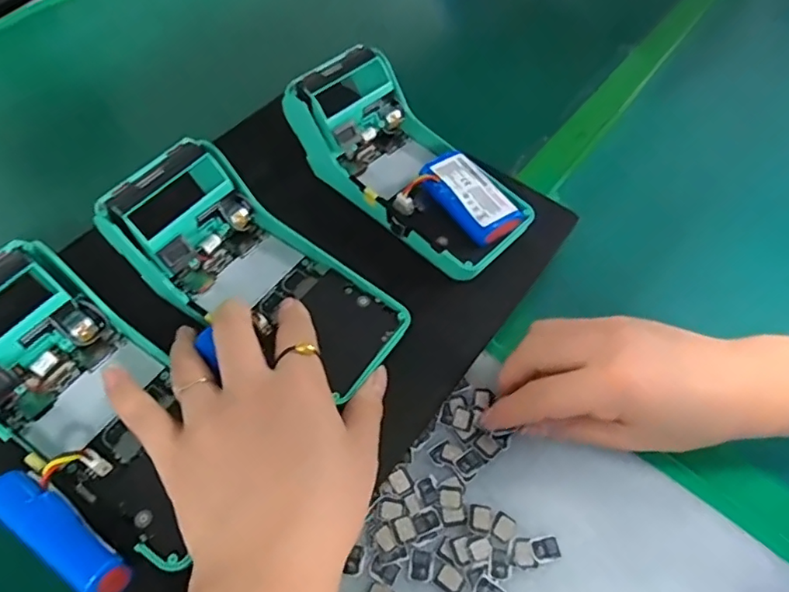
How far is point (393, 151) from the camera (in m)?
0.336
